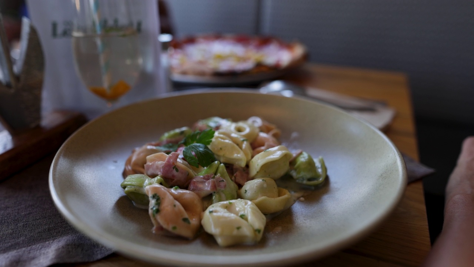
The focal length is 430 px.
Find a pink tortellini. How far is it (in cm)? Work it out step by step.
Position in the image: (174, 210)
Opposite edges: (145, 190), (199, 227)
Apparent span = √((199 - 145)² + (227 - 190)²) = 65 px
True span ≈ 4.8 cm
Depth = focal length × true span / apparent span = 430 × 4.8 / 65 = 31.8 cm
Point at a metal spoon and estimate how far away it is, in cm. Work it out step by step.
Position in the image: (302, 92)
Opposite edges: (260, 85), (375, 110)
Apparent span = √((375 - 260)² + (110 - 85)²) = 118 px
True span ≈ 16.4 cm
Depth = focal length × true span / apparent span = 430 × 16.4 / 118 = 59.8 cm
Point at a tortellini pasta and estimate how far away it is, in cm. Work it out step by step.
Position in the image: (234, 222)
Opposite edges: (202, 219), (264, 224)
Apparent span = √((264 - 202)² + (224 - 219)²) = 62 px
True span ≈ 4.5 cm
Depth = focal length × true span / apparent span = 430 × 4.5 / 62 = 31.2 cm
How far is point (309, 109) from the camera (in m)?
0.47
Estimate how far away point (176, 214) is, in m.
0.31
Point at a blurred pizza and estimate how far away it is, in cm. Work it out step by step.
Position in the image: (233, 55)
Opposite edges: (168, 56), (306, 53)
Apparent span = √((306 - 168)² + (56 - 53)²) = 138 px
True span ≈ 25.3 cm
Depth = focal length × true span / apparent span = 430 × 25.3 / 138 = 78.8 cm
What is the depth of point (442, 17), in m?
1.09
